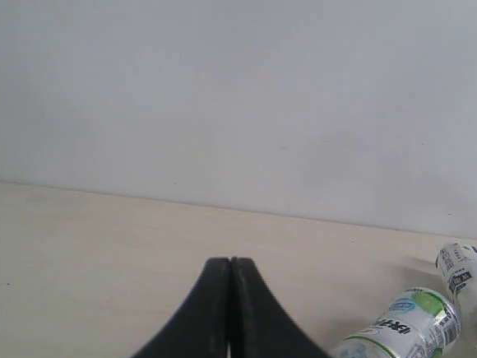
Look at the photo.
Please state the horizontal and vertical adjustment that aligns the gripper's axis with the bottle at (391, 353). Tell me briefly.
5.3 inches right and 7.3 inches down should do it.
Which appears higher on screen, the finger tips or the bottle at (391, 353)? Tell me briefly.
The finger tips are higher in the image.
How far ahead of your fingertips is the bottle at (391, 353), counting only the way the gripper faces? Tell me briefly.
6.7 inches ahead.
